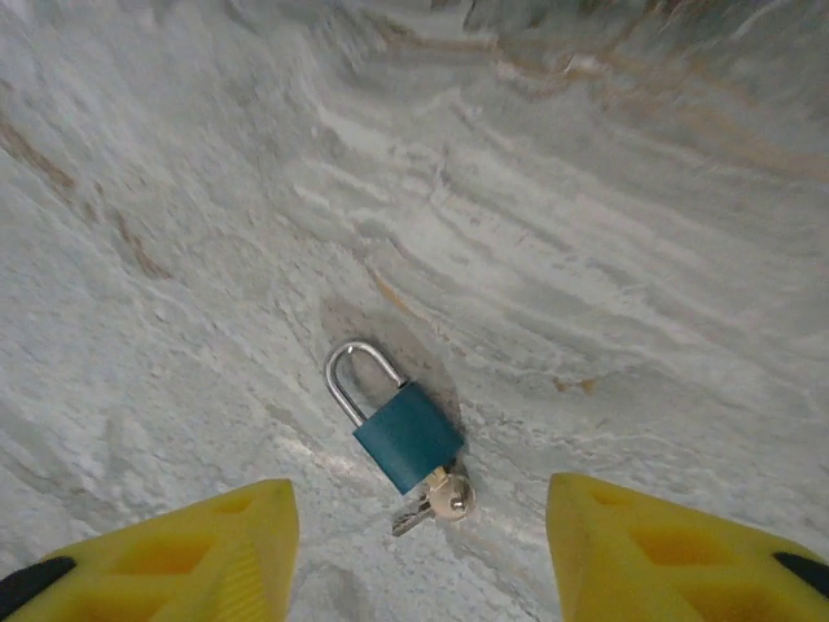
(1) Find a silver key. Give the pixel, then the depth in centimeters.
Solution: (448,495), 16 cm
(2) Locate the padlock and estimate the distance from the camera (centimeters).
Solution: (408,438), 15 cm
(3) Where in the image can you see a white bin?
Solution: No white bin in this image.
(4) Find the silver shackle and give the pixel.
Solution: (347,376)
